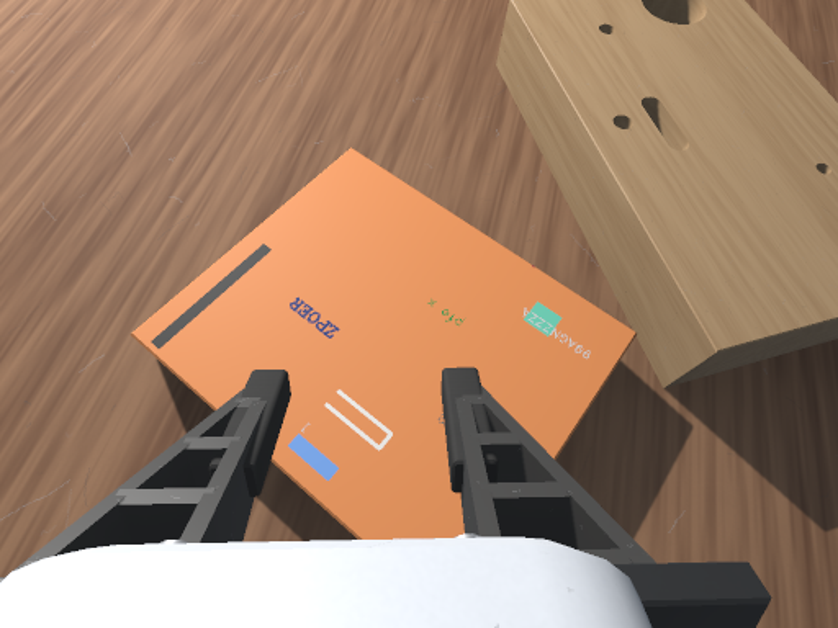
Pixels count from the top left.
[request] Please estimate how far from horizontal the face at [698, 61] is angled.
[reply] About 0°
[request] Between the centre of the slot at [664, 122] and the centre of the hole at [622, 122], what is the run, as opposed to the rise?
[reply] About 17 millimeters
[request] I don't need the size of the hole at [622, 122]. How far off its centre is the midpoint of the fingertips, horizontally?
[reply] About 156 millimeters
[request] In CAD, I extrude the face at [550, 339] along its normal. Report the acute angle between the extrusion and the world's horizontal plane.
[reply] About 90°
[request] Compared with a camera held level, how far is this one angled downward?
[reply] About 63°
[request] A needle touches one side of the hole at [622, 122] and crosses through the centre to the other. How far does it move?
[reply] About 8 millimeters
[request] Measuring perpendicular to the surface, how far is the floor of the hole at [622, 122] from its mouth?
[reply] About 3 millimeters
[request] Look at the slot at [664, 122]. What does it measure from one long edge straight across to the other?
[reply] About 9 millimeters
